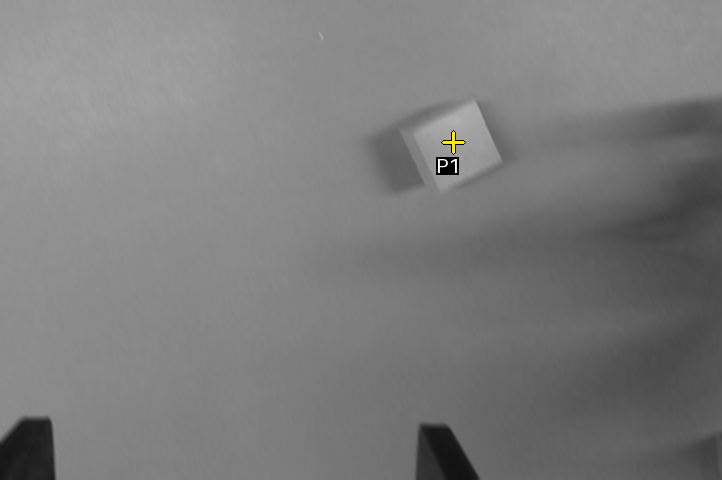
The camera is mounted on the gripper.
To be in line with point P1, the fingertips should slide 0.161 metres right.
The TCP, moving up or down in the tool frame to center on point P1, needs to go 0.100 metres up.
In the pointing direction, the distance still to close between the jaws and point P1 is 0.373 metres.
